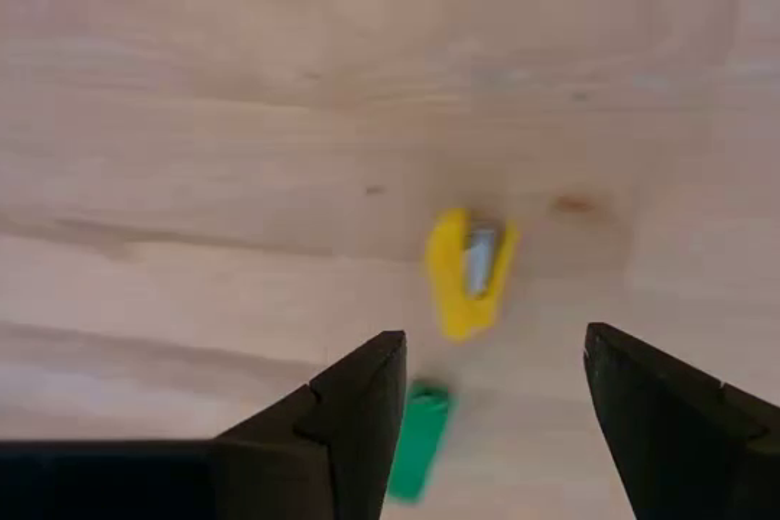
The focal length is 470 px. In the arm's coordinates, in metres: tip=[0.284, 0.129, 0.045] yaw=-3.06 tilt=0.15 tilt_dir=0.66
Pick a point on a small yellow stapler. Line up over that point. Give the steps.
Small yellow stapler: at (470, 272)
Spot straight below the gripper: (500, 266)
Offset right in the image ≈ -0.009 m
Offset up in the image ≈ 0.001 m
Image right, in the arm's axes = (cos(yaw), sin(yaw)) = (cos(-3.06), sin(-3.06)) = (-0.997, -0.082)
Image up, in the arm's axes = (-sin(yaw), cos(yaw)) = (0.082, -0.997)
Move = offset right × image right + offset up × image up = -0.009 × (-0.997, -0.082) + 0.001 × (0.082, -0.997) = (0.009, 0.000) m
New position = tip + move = (0.284, 0.129) + (0.009, 0.000) = (0.293, 0.129) m
Distance to move = √(0.009² + 0.000²) = 0.009 m
Already lined up (within 0.02 m)? 0.009 < 0.02, so yes
